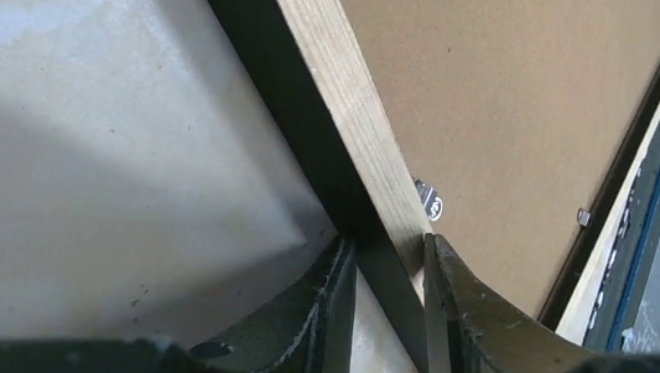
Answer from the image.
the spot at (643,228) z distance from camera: 43 cm
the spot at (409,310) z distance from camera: 16 cm
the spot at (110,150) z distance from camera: 10 cm
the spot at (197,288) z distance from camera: 12 cm
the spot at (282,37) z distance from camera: 11 cm
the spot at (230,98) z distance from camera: 12 cm
